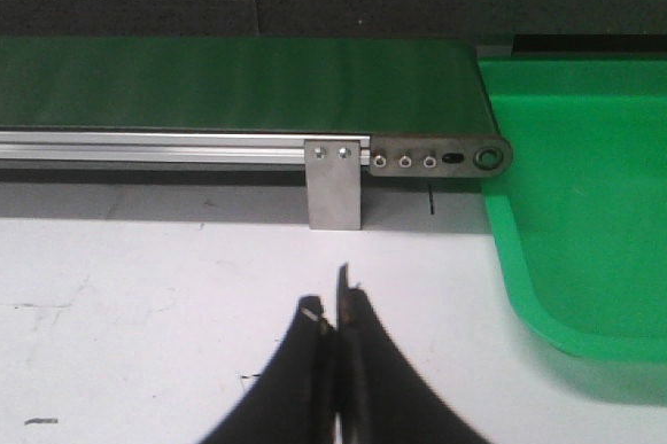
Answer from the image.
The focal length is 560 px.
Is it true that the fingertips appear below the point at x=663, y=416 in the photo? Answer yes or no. No.
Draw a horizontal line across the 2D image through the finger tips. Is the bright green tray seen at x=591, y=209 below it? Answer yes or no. No.
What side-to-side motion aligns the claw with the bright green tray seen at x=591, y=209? Right 17.4 cm.
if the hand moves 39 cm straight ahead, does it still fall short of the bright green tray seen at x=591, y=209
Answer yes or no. No.
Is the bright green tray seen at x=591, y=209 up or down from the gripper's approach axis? Down.
